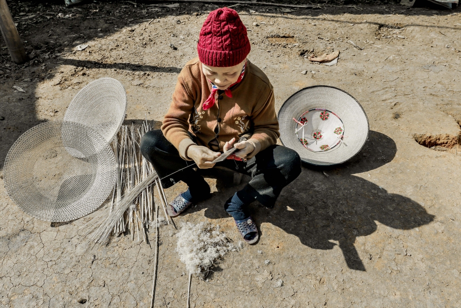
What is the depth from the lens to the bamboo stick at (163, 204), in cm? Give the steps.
Edge pixels: (157, 180), (169, 223)
Real size across the line of sight ≈ 30.2 cm
Size in the image = √((169 − 157)² + (223 − 180)²) = 45 px
Focal length ≈ 310 px
Depth = focal length × real size / size in the image = 310 × 30.2 / 45 = 208.0 cm
